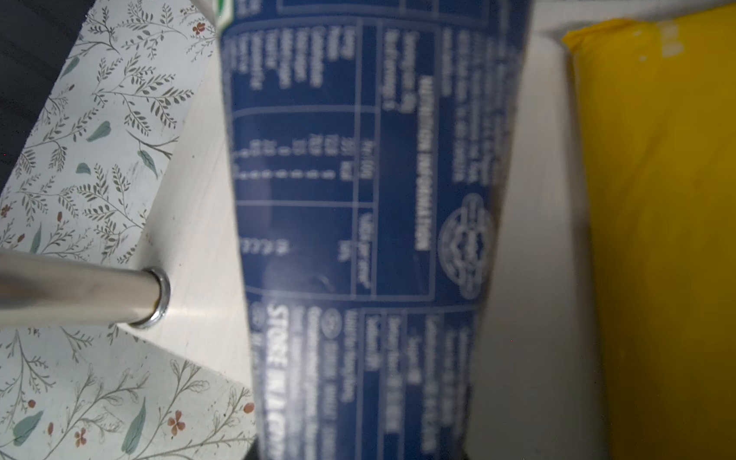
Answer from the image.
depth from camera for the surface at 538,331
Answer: 11.2cm.
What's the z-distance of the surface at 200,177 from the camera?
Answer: 16.4cm.
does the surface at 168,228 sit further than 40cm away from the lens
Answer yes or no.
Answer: No.
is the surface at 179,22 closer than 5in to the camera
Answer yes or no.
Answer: No.
